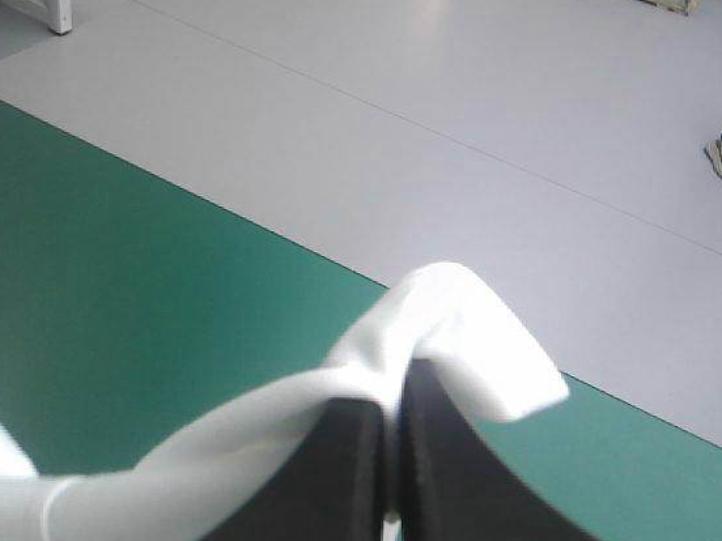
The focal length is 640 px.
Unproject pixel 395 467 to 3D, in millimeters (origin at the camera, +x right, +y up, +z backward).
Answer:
(6, -33, -112)

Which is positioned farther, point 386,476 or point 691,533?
point 691,533

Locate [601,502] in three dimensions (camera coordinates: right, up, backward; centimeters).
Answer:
(19.3, -18.6, -53.0)

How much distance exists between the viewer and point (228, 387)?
20.89 inches

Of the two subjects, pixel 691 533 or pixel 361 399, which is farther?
pixel 691 533

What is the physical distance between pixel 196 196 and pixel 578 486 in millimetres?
456

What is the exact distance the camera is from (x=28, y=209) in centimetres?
61.6

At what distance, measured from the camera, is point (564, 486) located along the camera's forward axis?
1.750ft

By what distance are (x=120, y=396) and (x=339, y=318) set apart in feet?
0.650

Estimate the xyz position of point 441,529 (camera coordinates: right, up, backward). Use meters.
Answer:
(0.008, -0.027, -0.069)

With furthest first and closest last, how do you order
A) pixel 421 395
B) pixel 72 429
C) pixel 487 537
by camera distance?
pixel 72 429 > pixel 421 395 > pixel 487 537

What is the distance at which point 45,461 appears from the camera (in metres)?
0.459

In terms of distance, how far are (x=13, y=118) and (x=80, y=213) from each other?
0.170 meters

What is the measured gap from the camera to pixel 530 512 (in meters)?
0.072

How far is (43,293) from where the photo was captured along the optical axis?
55.5 centimetres

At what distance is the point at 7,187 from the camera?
63.0 cm

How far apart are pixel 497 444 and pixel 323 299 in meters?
0.204

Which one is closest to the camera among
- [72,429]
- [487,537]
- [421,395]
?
[487,537]

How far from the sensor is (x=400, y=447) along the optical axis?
0.105 metres

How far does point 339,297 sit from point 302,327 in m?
0.054

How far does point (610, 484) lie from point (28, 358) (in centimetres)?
47.5

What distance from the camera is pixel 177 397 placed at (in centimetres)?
51.4

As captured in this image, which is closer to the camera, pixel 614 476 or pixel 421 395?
pixel 421 395
